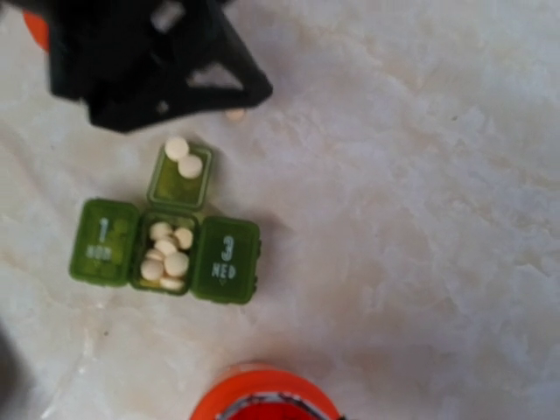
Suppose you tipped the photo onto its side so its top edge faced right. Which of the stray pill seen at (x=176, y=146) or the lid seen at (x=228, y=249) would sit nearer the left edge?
the lid

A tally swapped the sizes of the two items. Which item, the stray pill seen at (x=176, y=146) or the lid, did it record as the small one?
the lid

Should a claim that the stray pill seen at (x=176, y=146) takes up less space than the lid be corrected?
no

